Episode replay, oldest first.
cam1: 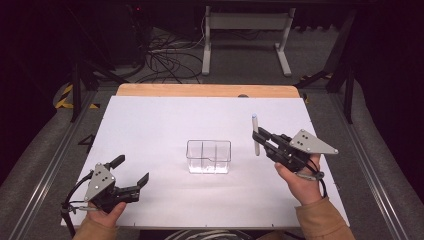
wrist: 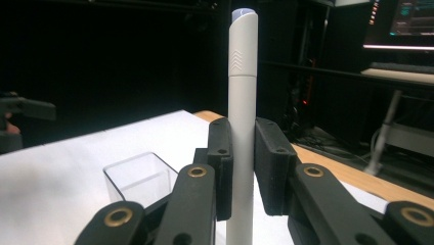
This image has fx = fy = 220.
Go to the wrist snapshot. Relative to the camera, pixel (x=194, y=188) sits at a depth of 0.06 metres.
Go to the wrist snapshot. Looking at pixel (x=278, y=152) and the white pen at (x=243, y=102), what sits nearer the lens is pixel (x=278, y=152).
